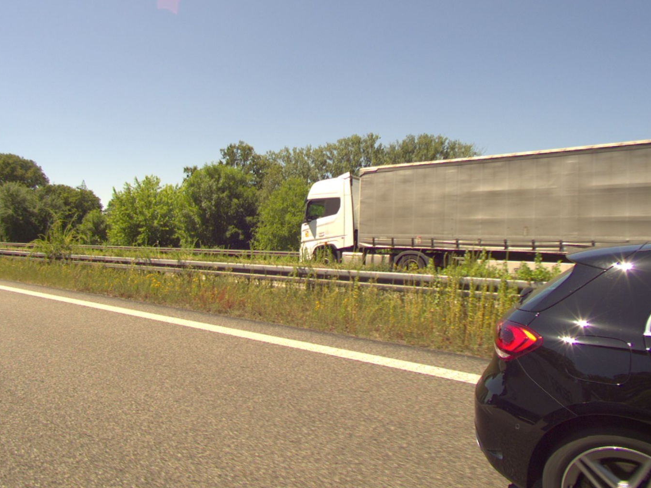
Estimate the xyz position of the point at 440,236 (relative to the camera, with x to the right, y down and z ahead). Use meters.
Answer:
(3.69, -0.24, 16.17)

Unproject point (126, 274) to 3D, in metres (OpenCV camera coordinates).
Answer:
(-5.33, 0.81, 12.41)

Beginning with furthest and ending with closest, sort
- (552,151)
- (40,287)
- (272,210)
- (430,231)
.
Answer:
(272,210) > (430,231) > (552,151) > (40,287)

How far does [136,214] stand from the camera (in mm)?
53124

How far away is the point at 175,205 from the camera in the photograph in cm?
4786

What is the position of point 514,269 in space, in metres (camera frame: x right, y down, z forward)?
(6.11, 0.80, 16.54)

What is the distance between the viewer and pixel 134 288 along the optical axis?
1089 centimetres

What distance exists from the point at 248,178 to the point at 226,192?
11.1ft

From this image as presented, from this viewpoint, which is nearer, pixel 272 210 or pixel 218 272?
pixel 218 272

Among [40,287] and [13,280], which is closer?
[40,287]

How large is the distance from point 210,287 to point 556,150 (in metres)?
10.5

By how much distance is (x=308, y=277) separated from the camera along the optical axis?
30.3 feet

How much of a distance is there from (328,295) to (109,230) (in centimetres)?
6009

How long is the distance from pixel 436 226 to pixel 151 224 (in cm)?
4193

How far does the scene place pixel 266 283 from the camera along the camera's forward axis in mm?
9616

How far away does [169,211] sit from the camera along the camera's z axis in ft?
169

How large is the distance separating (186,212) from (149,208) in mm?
11791

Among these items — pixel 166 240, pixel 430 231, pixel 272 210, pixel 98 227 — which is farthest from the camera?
pixel 98 227

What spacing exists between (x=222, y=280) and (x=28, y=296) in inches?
192

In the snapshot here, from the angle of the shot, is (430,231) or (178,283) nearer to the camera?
(178,283)

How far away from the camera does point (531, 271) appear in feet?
49.3

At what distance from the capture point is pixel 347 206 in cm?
1816

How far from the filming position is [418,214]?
54.5 feet
